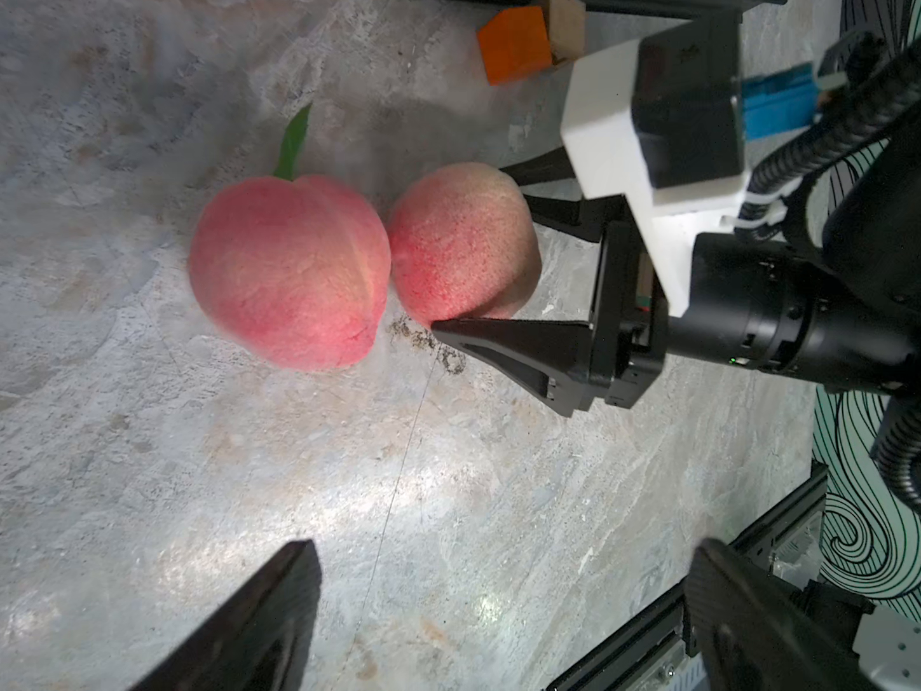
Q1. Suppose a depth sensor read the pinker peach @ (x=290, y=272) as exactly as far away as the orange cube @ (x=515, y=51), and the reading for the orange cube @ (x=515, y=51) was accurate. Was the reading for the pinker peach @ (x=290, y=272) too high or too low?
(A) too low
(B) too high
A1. B

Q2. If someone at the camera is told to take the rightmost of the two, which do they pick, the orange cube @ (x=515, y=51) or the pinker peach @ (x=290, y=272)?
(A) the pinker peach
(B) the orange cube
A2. B

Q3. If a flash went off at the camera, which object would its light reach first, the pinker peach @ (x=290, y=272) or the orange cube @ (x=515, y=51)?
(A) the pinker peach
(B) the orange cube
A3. A

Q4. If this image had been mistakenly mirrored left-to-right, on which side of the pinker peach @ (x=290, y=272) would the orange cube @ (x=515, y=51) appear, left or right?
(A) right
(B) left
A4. B

